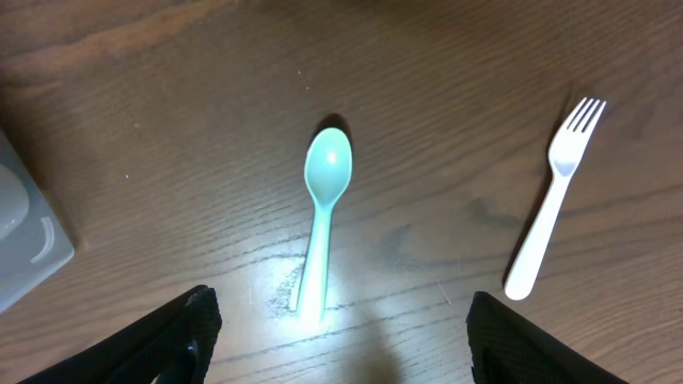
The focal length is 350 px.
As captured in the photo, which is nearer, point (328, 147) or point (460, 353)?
point (328, 147)

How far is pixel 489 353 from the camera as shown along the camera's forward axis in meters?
0.079

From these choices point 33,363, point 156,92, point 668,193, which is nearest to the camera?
point 156,92

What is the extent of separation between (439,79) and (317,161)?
100 mm

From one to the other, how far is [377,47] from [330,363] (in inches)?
9.94

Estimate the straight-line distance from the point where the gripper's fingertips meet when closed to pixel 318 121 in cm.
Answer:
16.9

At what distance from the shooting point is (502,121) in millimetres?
244

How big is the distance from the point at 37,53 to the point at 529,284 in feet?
1.269

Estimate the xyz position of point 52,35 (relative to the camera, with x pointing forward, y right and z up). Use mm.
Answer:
(222, -185, 100)

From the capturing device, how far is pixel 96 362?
2.39 inches

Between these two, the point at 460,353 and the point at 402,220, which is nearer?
the point at 402,220

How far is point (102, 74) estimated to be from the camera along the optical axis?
0.229 meters

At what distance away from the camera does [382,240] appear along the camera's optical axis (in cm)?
26.5

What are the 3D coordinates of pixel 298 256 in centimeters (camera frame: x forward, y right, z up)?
(26.7, -3.1, -5.1)

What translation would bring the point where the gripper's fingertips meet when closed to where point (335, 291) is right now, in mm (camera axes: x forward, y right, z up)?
(181, -2, -46)

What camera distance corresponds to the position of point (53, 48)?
224 millimetres

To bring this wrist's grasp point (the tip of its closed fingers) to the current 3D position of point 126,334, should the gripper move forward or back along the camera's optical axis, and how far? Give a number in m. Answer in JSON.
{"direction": "back", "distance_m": 0.025}

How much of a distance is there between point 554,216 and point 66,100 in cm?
35.5

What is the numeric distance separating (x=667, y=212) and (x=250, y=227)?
32.1 cm

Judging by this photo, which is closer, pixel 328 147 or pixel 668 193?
pixel 328 147

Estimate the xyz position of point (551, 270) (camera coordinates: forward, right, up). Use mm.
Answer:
(276, 171, -64)

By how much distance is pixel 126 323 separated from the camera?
0.277m

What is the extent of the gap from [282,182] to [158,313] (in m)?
0.176

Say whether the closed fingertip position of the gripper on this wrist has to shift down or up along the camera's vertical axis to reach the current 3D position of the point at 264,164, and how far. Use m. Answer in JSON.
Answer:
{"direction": "up", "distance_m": 0.053}

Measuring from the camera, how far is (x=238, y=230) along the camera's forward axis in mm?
260

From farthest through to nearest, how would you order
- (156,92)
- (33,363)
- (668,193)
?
(33,363), (668,193), (156,92)

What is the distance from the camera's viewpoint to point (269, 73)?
0.232 meters
